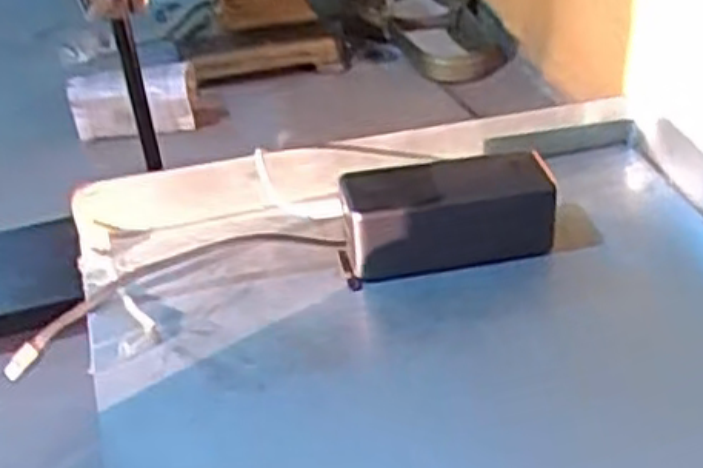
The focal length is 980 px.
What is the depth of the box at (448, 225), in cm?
62.1
